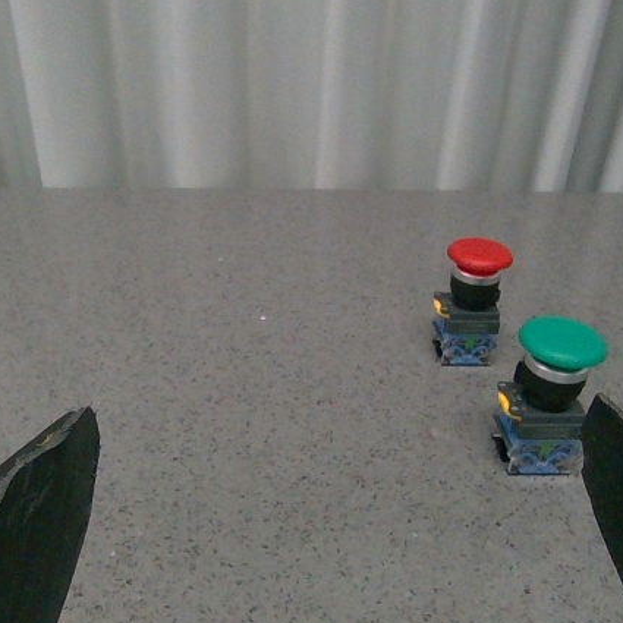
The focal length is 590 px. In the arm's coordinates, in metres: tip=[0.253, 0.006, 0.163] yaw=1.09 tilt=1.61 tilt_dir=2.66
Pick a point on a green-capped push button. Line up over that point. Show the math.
Green-capped push button: pixel (562, 342)
Spot straight below the gripper: below the picture
Gap right in the picture ~ 0.121 m
Gap up in the picture ~ 0.141 m
Picture right, in the arm's axes = (cos(yaw), sin(yaw)) = (cos(1.09), sin(1.09)) = (0.462, 0.887)
Picture up, in the arm's axes = (-sin(yaw), cos(yaw)) = (-0.887, 0.462)
Move = gap right * picture right + gap up * picture up = 0.121 * (0.462, 0.887) + 0.141 * (-0.887, 0.462) = (-0.069, 0.172) m
New position = tip + move = (0.253, 0.006) + (-0.069, 0.172) = (0.184, 0.178) m
Distance to move = sqrt((-0.069)**2 + 0.172**2) = 0.185 m
Lined up already (within 0.02 m)? 0.185 >= 0.02, so no
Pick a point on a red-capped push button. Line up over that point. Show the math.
Red-capped push button: pixel (477, 257)
Spot straight below the gripper: below the picture
Gap right in the picture ~ 0.110 m
Gap up in the picture ~ 0.229 m
Picture right, in the arm's axes = (cos(yaw), sin(yaw)) = (cos(1.09), sin(1.09)) = (0.462, 0.887)
Picture up, in the arm's axes = (-sin(yaw), cos(yaw)) = (-0.887, 0.462)
Move = gap right * picture right + gap up * picture up = 0.110 * (0.462, 0.887) + 0.229 * (-0.887, 0.462) = (-0.152, 0.203) m
New position = tip + move = (0.253, 0.006) + (-0.152, 0.203) = (0.101, 0.209) m
Distance to move = sqrt((-0.152)**2 + 0.203**2) = 0.254 m
Lined up already (within 0.02 m)? 0.254 >= 0.02, so no
